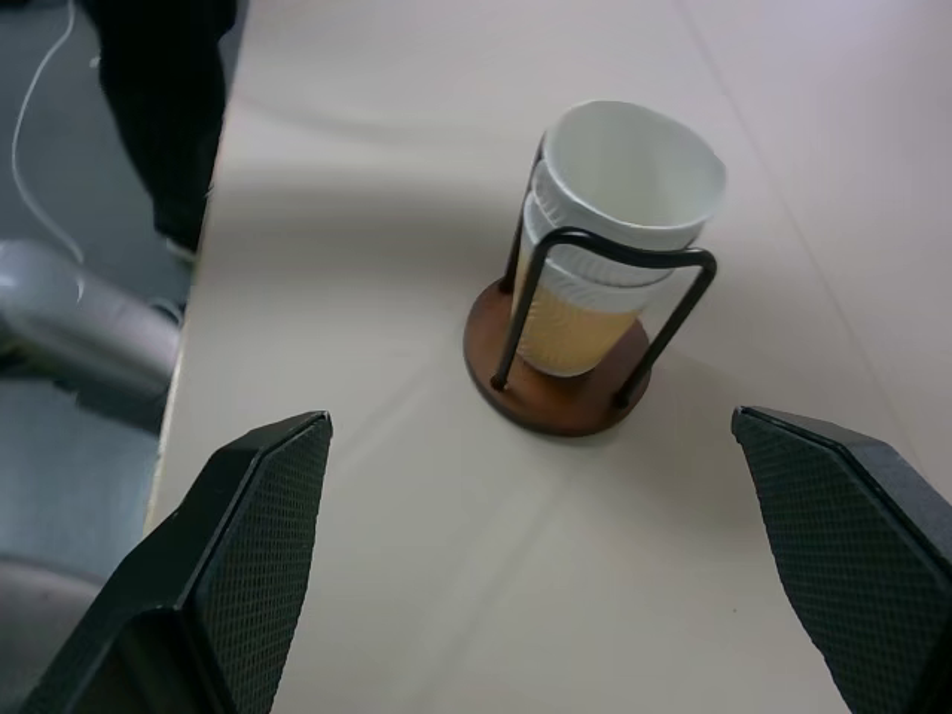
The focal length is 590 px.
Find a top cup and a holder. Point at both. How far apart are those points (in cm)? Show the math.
Top cup: at (626, 174), depth: about 25.2 cm
Holder: at (583, 405), depth: about 29.0 cm
Difference across the image: about 10.3 cm
Depth difference = 29.0 - 25.2 = 3.8 cm
Total distance = sqrt(difference across the image^2 + depth difference^2) = sqrt(10.3^2 + 3.8^2) = 11.0 cm
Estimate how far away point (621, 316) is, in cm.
24.1
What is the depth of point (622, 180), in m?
0.254
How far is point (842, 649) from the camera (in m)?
0.074
